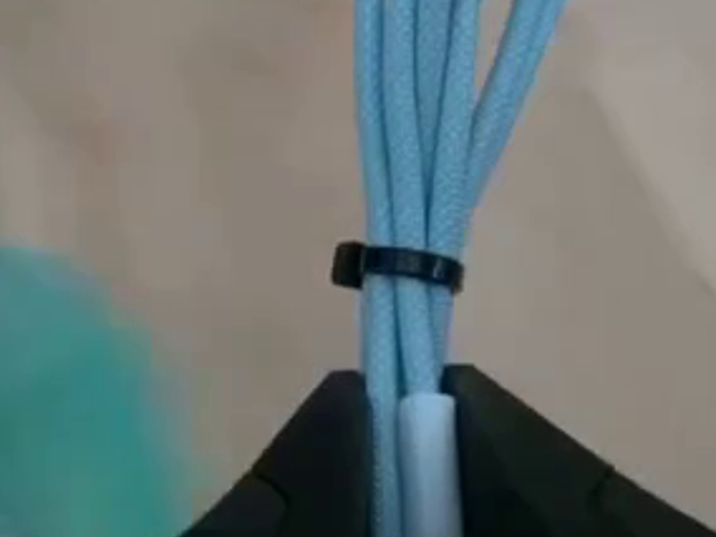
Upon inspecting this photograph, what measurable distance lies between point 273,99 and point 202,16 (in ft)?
0.157

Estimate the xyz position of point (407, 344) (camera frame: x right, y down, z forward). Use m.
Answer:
(0.006, 0.009, 0.096)

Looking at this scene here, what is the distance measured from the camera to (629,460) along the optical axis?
0.734 feet

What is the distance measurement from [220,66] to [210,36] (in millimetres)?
14

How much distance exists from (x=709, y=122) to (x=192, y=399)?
17.8 cm

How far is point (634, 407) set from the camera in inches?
8.94

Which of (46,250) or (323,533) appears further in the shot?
(46,250)

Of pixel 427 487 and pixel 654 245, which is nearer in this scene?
pixel 427 487

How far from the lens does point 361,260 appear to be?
9.9 cm

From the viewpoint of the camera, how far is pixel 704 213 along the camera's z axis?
0.776 ft

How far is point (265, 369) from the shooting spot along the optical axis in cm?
25.5

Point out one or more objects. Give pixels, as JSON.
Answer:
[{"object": "blue cable", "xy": [452, 81]}]

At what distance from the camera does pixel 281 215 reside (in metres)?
0.268

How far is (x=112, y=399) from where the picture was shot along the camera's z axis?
0.264 metres

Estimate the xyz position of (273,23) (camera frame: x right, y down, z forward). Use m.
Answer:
(-0.031, -0.088, 0.290)

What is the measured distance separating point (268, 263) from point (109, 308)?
0.058 meters

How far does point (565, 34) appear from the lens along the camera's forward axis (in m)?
0.262

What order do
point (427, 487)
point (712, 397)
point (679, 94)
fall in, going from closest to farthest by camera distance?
point (427, 487) < point (712, 397) < point (679, 94)
